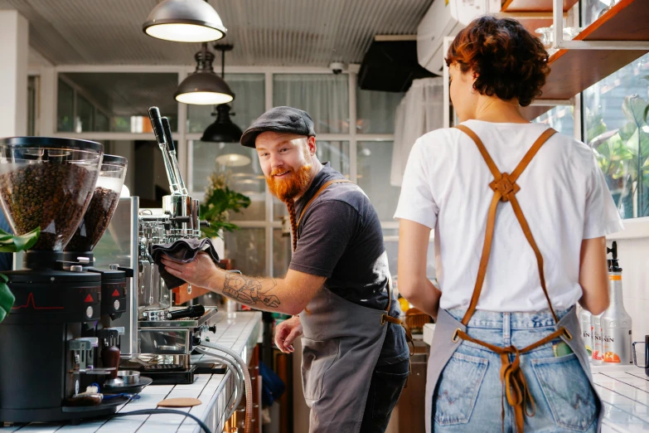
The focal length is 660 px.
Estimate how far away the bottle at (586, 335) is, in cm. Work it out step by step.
Opposite edges: (586, 310), (588, 356)
Physical span: about 16.3 cm
Apparent span = sqrt((588 - 586)^2 + (356 - 310)^2) = 46 px
Distance = focal length * physical span / apparent span = 660 * 16.3 / 46 = 233.9 cm
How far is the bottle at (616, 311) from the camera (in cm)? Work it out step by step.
Opposite edges: (612, 241), (617, 364)
Physical span: about 38.6 cm
Apparent span = sqrt((617 - 612)^2 + (364 - 241)^2) = 123 px
Distance = focal length * physical span / apparent span = 660 * 38.6 / 123 = 207.1 cm
